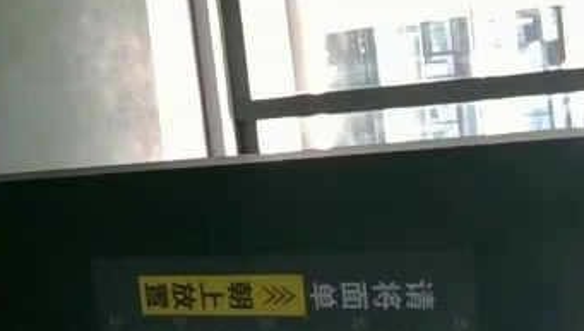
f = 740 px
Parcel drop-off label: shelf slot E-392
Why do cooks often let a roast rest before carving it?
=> Resting helps the meat hold on to its juices when it is cut.
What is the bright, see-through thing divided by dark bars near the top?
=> It is a window with a dark frame.
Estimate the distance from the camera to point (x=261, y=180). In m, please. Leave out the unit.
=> 0.346
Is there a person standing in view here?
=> No, nobody can be seen in the photo.
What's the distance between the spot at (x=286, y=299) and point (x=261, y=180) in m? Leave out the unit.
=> 0.056
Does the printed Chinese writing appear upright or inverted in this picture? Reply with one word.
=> Inverted
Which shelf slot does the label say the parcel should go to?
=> The label says the parcel should go to shelf slot E-392.
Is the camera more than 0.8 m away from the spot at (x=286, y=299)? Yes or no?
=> No
